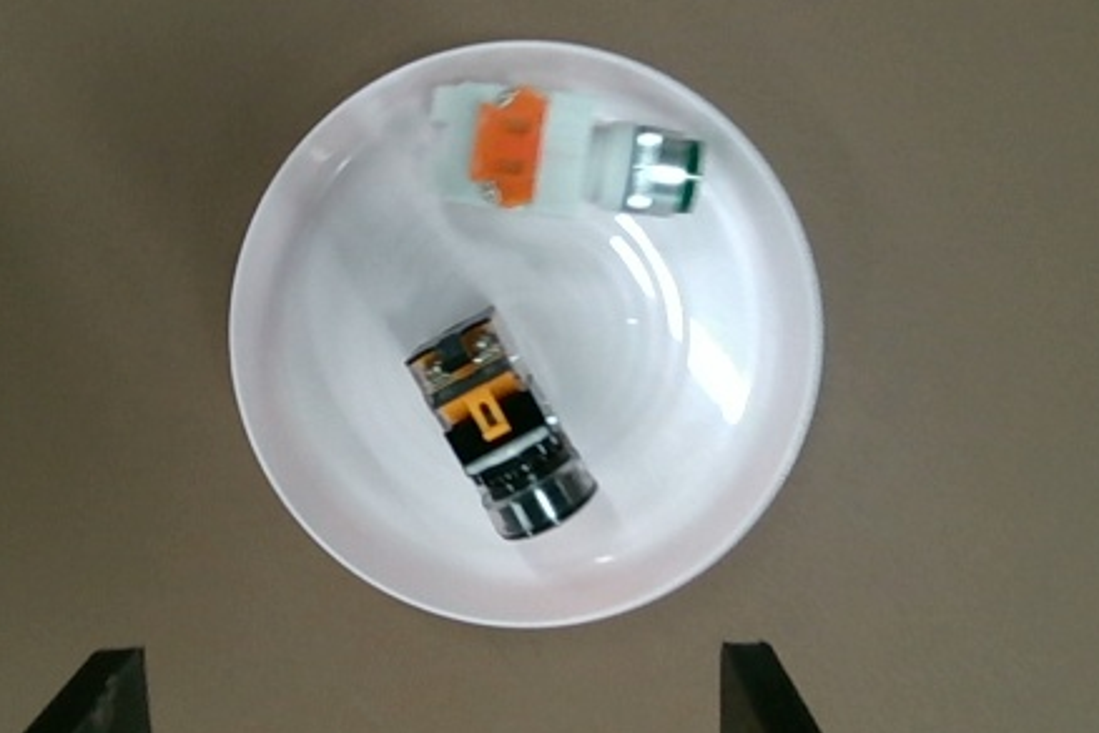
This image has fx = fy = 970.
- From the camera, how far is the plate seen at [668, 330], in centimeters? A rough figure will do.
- 31 centimeters
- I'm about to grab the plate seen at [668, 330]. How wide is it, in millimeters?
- 185 millimeters
